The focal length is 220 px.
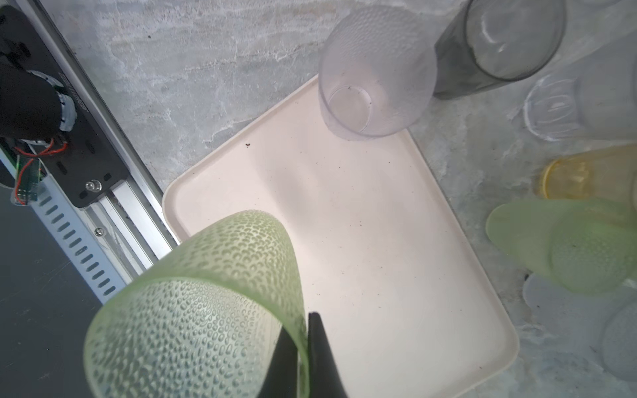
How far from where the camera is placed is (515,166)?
25.0 centimetres

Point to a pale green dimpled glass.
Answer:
(192, 310)

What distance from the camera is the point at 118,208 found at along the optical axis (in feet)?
0.873

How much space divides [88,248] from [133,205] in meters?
0.075

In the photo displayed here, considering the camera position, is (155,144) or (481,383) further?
(481,383)

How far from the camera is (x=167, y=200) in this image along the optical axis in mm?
249

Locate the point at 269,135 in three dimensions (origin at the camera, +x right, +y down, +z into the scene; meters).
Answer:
(-0.036, -0.066, 0.247)

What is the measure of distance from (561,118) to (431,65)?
0.724 ft

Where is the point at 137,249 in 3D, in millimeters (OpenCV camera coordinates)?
(-196, 57, 267)

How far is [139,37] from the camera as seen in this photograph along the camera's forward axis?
24.1 cm

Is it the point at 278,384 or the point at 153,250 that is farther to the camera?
the point at 153,250

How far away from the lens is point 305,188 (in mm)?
252

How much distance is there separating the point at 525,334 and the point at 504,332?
0.105ft

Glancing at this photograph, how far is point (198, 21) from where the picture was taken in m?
0.238

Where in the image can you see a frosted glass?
[376,76]

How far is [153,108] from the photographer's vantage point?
0.249m

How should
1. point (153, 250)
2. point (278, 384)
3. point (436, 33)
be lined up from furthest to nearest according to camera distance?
1. point (153, 250)
2. point (436, 33)
3. point (278, 384)

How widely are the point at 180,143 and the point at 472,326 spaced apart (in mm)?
398

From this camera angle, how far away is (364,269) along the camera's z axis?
262 millimetres
